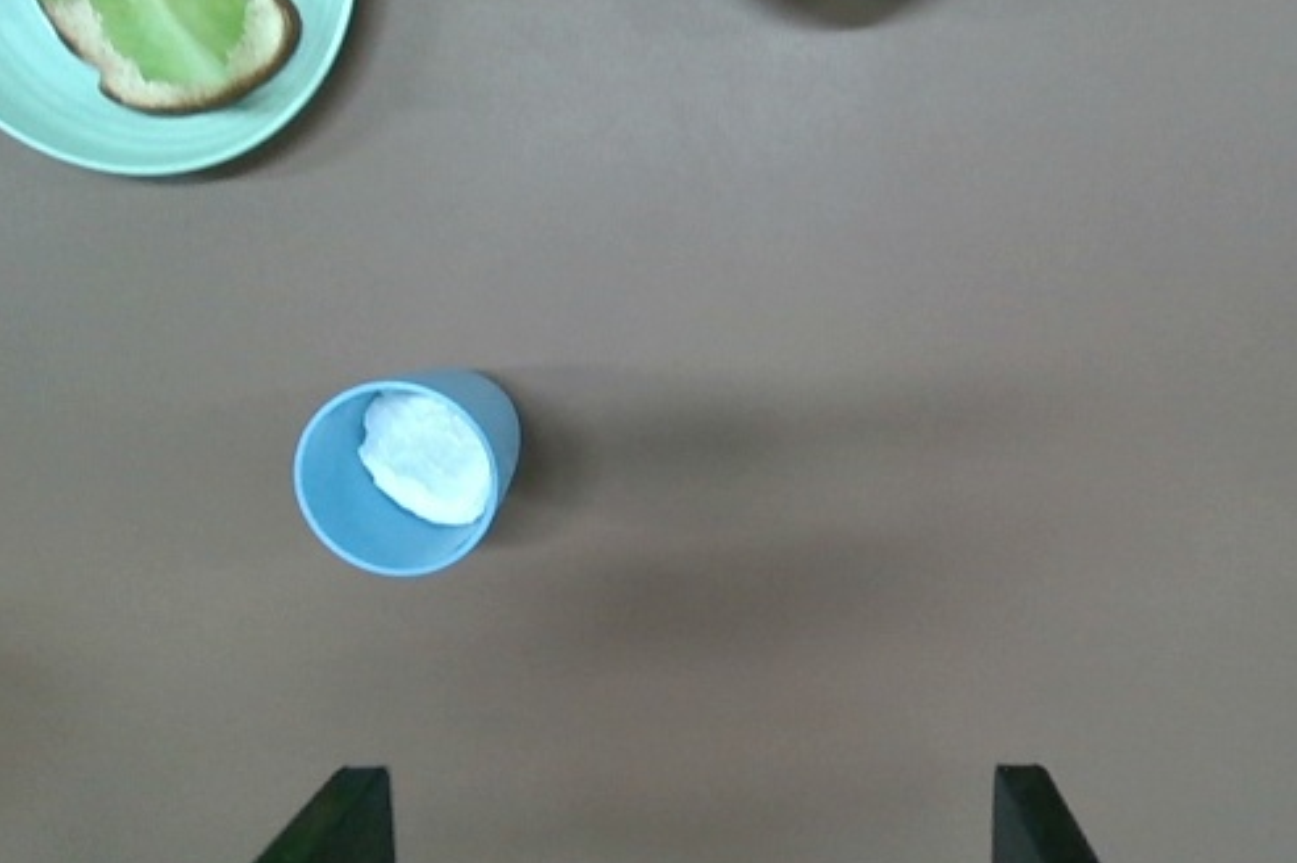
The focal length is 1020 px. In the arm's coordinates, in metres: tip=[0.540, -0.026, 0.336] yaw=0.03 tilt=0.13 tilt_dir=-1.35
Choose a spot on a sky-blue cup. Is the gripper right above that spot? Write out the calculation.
Sky-blue cup: pixel (351, 517)
Going straight down, the gripper lands at: (722, 381)
Error right in the image: about -0.156 m
Error up in the image: about -0.039 m
Image right, in the arm's axes = (cos(yaw), sin(yaw)) = (cos(0.03), sin(0.03)) = (1.000, 0.030)
Image up, in the arm's axes = (-sin(yaw), cos(yaw)) = (-0.030, 1.000)
Move = error right * image right + error up * image up = -0.156 * (1.000, 0.030) + (-0.039) * (-0.030, 1.000) = (-0.155, -0.044) m
Goal = tip + move = (0.540, -0.026) + (-0.155, -0.044) = (0.385, -0.070) m
Length of the move = sqrt((-0.155)^2 + (-0.044)^2) = 0.161 m
Lined up (within 0.02 m)? 0.161 >= 0.02, so no
